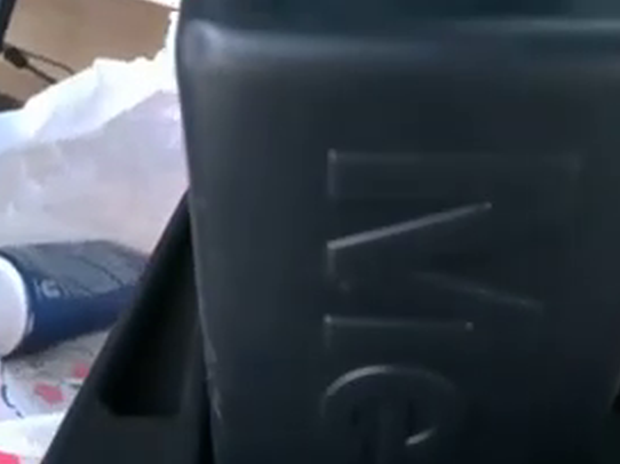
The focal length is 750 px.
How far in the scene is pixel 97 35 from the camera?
0.870 m

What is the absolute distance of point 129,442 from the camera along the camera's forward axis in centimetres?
7.7

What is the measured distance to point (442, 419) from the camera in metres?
0.069

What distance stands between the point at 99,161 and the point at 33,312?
6.31 inches

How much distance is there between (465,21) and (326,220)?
17 mm

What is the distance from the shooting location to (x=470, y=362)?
65 mm

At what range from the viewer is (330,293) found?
0.061 meters

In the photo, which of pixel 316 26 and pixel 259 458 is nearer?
pixel 316 26

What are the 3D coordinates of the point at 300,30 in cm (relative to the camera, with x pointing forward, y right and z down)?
(5.0, -0.1, -1.3)

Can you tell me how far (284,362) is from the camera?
65mm

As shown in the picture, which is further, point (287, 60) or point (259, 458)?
point (259, 458)

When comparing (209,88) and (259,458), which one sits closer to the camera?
(209,88)

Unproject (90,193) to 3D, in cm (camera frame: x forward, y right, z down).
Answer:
(52.7, -15.4, -2.7)

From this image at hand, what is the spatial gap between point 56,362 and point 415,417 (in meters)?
0.369

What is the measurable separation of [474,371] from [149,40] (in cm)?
80.2

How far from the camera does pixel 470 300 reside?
0.061 meters

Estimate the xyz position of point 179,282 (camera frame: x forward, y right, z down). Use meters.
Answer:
(0.097, -0.017, 0.006)

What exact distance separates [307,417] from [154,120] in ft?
1.545

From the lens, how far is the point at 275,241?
0.058 metres

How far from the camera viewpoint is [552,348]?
64 millimetres
